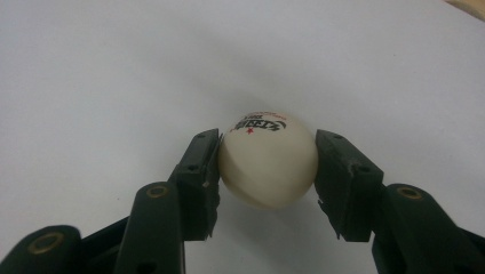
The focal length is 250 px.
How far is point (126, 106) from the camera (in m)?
0.149
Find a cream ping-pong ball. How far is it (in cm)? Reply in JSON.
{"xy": [268, 154], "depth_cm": 7.5}
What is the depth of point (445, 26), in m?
0.181
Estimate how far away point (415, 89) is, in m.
0.165
